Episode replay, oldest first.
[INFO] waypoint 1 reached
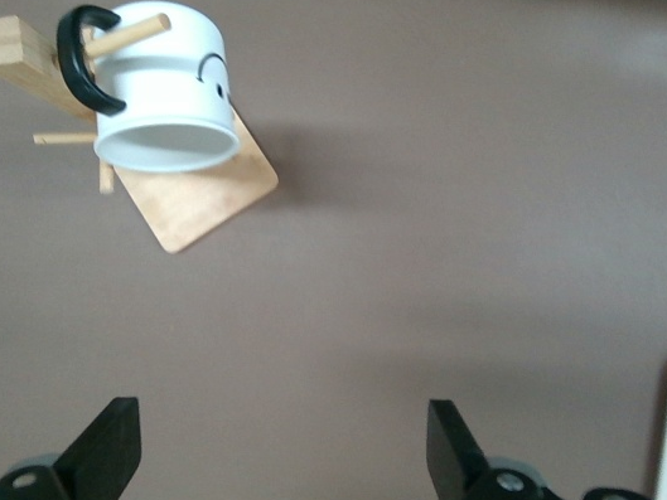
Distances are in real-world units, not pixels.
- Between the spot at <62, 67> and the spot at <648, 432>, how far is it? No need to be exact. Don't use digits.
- sixty-seven centimetres
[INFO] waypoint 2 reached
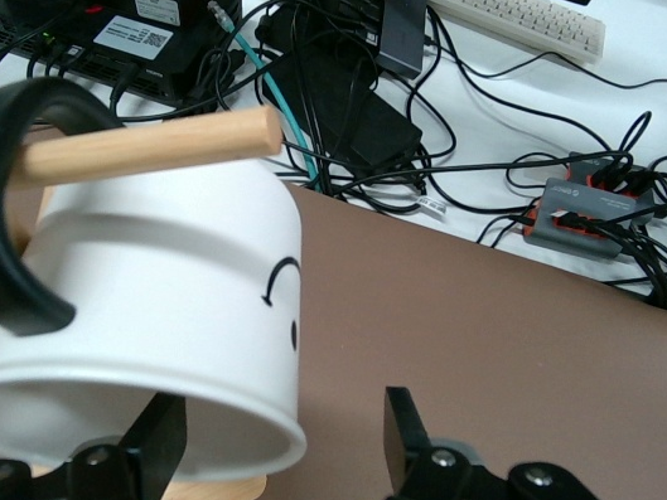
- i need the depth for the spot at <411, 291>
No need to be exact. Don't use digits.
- forty-seven centimetres
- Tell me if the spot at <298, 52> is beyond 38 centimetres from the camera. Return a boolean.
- true
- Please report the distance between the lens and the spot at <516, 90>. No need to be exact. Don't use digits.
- sixty-five centimetres
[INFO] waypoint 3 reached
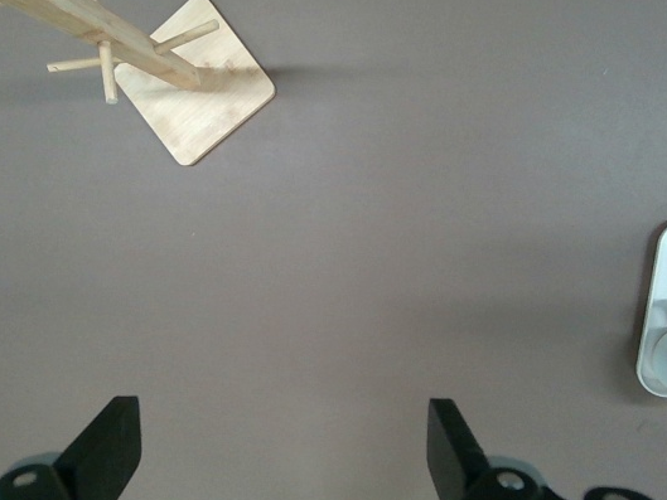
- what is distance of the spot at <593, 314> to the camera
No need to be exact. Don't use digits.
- sixty-two centimetres
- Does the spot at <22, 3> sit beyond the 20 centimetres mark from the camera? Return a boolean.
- true
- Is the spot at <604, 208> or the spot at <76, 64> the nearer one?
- the spot at <76, 64>
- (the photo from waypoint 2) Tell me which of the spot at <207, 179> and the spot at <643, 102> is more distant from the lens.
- the spot at <643, 102>
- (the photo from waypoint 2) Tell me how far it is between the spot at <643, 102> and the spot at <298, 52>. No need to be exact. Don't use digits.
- forty-nine centimetres
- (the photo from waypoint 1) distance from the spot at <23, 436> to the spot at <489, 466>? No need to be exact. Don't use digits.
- sixty-four centimetres
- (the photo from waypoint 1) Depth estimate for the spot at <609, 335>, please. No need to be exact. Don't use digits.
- fifty-seven centimetres
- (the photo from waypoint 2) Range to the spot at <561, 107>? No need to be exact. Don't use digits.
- sixty-five centimetres
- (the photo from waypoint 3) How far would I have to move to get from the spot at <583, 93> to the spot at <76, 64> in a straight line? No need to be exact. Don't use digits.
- fifty-seven centimetres
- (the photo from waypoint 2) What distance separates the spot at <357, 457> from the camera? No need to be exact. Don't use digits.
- thirty-eight centimetres
